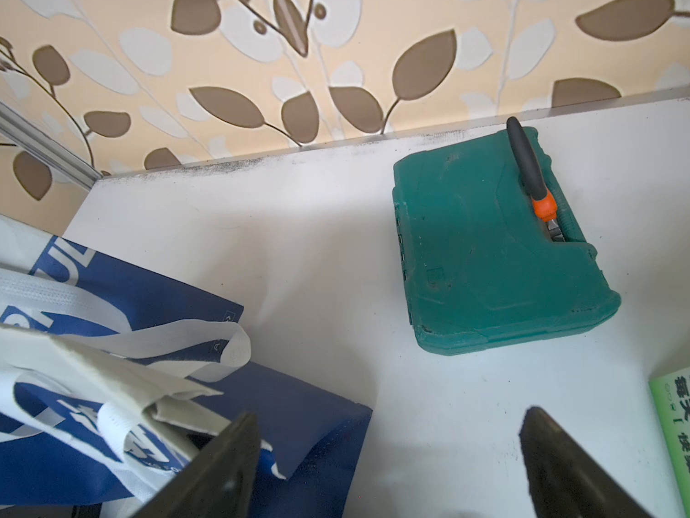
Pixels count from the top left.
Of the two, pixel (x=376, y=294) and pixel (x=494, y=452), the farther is pixel (x=376, y=294).
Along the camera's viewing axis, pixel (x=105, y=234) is 64.0 cm out.
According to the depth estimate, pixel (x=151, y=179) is 67.9 cm from the camera.
